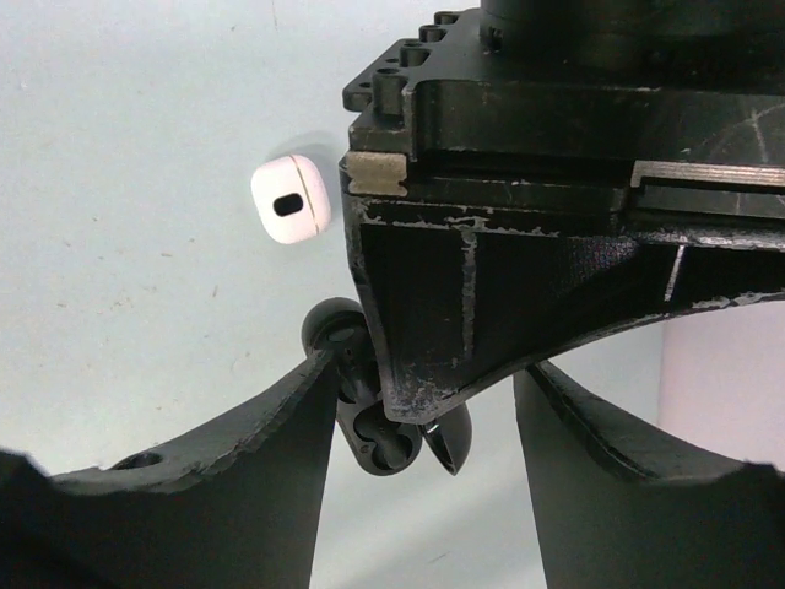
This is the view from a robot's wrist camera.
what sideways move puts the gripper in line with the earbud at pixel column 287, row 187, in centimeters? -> 8.7 centimeters to the left
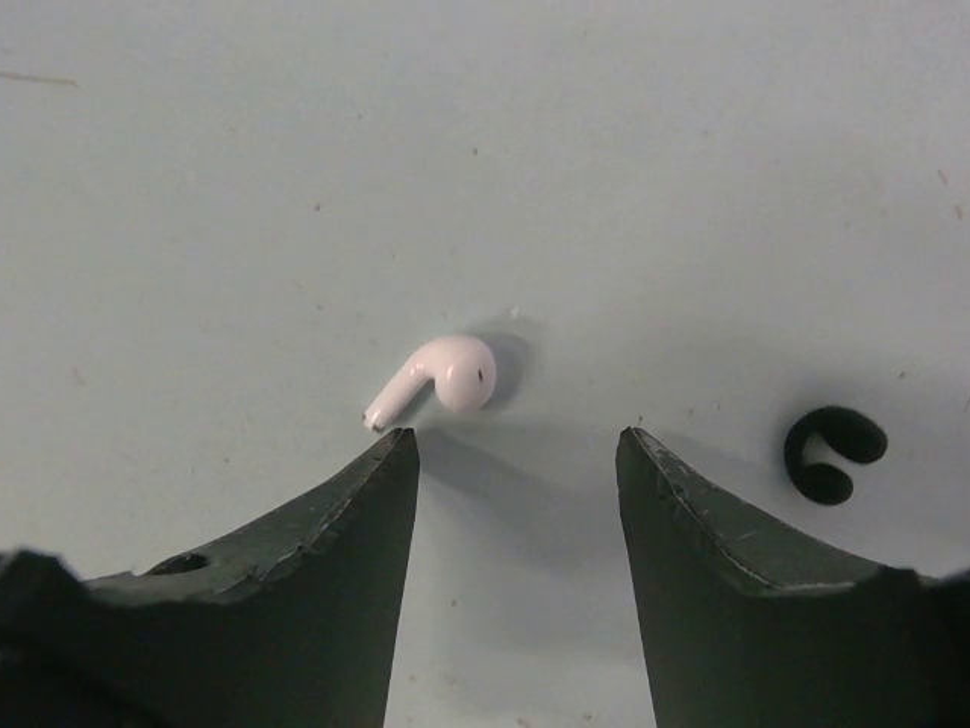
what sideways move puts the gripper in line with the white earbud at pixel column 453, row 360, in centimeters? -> 1.4 centimeters to the left
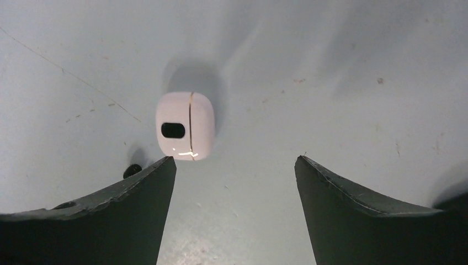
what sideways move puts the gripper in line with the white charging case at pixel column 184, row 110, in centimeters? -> 3.6 centimeters to the left
